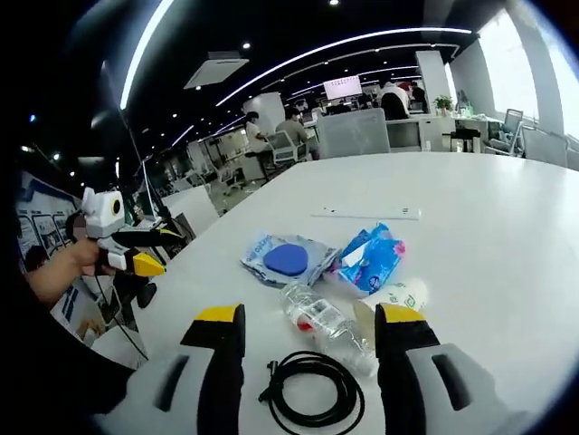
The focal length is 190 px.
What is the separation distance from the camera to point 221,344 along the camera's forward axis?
0.208 feet

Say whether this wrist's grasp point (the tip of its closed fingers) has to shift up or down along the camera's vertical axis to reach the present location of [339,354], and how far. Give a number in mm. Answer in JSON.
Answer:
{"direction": "down", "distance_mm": 111}

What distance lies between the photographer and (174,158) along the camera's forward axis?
4571mm

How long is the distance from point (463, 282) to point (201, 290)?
1.842 ft

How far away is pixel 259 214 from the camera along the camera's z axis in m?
0.697

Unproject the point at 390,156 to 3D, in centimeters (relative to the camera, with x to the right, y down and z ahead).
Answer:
(43.0, -32.5, 85.9)

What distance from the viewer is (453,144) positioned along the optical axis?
6.425 ft

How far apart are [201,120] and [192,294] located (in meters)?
6.212

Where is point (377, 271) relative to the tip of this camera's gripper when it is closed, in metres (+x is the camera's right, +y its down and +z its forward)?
(0.104, 0.025, 0.154)

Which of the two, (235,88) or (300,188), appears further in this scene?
(235,88)

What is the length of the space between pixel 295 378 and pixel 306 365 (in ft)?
0.089

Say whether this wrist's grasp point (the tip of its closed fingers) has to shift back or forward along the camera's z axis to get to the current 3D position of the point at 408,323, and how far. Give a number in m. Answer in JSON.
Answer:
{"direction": "back", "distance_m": 0.044}

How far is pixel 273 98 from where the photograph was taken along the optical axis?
419.6 cm

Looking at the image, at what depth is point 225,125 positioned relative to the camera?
5008mm

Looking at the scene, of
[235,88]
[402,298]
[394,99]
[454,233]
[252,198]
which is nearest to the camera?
[402,298]

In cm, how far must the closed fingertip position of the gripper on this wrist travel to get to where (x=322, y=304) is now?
12.1

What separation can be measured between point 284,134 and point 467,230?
2.958 m

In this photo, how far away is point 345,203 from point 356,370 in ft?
1.522

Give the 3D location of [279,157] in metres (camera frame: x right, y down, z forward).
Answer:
(-0.438, -1.069, 3.080)

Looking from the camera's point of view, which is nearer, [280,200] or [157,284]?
[157,284]

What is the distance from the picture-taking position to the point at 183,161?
188.05 inches

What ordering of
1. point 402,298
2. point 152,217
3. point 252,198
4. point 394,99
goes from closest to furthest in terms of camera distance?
point 402,298 < point 152,217 < point 252,198 < point 394,99

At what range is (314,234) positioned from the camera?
0.482 metres

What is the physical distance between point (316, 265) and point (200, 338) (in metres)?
0.301

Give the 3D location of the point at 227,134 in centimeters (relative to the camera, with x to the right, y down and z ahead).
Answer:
(-215.8, -239.5, 462.2)

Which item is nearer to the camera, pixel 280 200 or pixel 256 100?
pixel 280 200

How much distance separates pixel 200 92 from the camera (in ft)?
11.497
